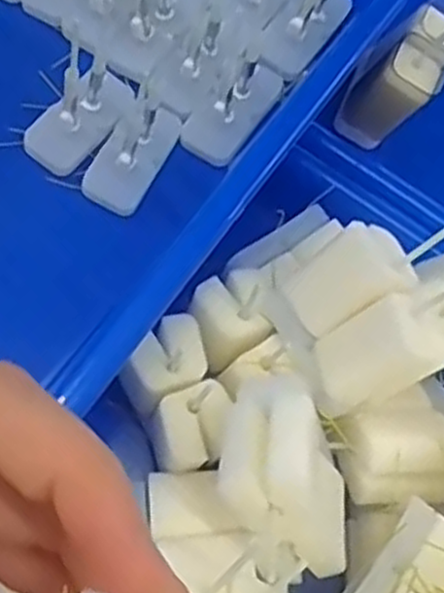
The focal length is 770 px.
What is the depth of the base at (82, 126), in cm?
29.0
